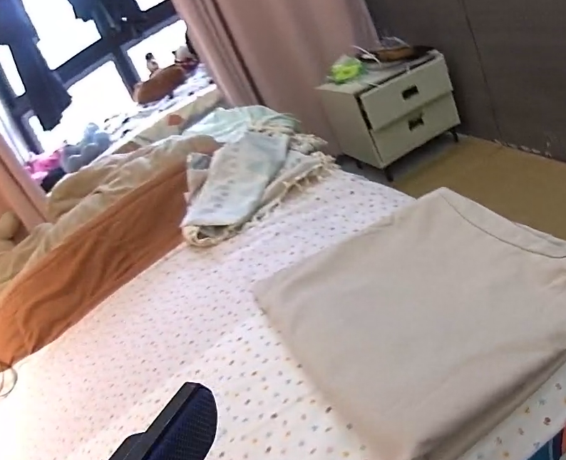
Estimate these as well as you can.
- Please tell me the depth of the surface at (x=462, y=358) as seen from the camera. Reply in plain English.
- From where the picture was taken, the surface at (x=462, y=358) is about 39.7 centimeters away.
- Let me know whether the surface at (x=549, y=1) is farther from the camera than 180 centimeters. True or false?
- False
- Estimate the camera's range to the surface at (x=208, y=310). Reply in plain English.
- Seen from the camera, the surface at (x=208, y=310) lies at a depth of 77.8 centimeters.
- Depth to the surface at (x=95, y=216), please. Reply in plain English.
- The picture puts the surface at (x=95, y=216) at a depth of 118.8 centimeters.
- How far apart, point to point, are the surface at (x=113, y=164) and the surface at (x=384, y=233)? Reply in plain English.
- Measured point to point, the surface at (x=113, y=164) and the surface at (x=384, y=233) are 117.2 centimeters apart.
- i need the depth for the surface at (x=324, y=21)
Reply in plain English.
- The z-distance from the camera to the surface at (x=324, y=21) is 182.9 centimeters.
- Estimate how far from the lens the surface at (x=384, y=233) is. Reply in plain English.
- From the viewpoint of this photo, the surface at (x=384, y=233) is 63.1 centimeters away.
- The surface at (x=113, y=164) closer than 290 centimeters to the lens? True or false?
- True
